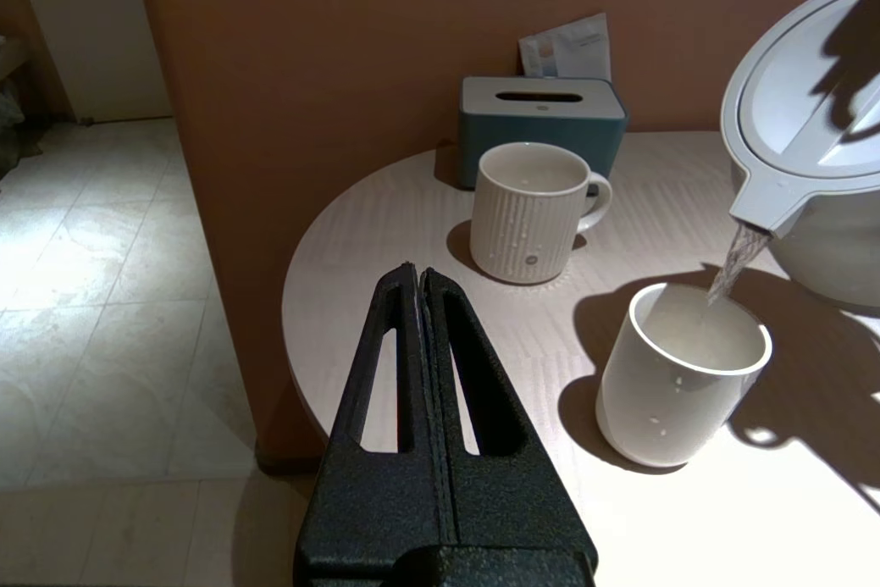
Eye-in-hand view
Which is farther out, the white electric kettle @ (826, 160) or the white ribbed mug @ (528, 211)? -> The white ribbed mug
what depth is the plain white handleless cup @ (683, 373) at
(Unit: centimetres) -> 28.6 cm
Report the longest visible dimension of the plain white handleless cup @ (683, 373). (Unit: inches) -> 4.4 in
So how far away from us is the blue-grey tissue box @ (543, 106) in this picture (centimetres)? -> 56.2 cm
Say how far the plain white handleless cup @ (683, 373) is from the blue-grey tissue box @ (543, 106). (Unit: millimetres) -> 369 mm
